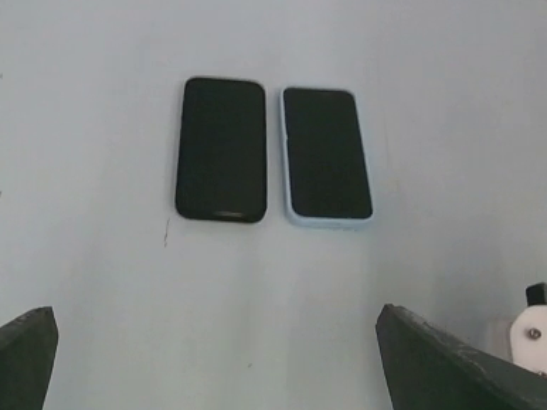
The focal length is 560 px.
To slide the light-blue-cased phone at (328, 155) away from the black-cased phone at (221, 146), which way do I push it, right or left, from the camera's view?
Answer: right
To bring the light-blue-cased phone at (328, 155) and the gripper together by moving only the gripper, which way should it go in the camera view: left or right?
Answer: right
